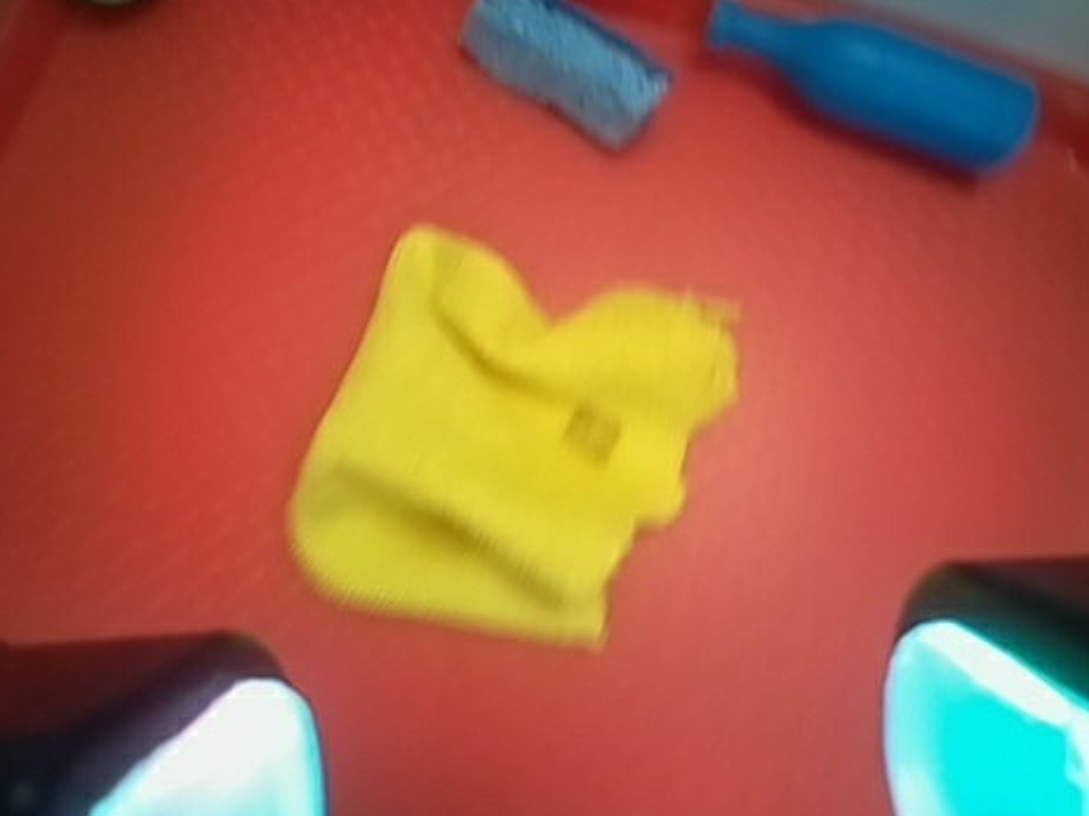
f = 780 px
**Teleop here, how wide is the blue sponge so I can set the jaws? Tell me briefly.**
3.3 cm, roughly.

**Report the depth value at the blue sponge. Tell me briefly.**
Looks like 25.5 cm.

**I need the length of the blue sponge. Tell me briefly.**
Estimated 7.0 cm.

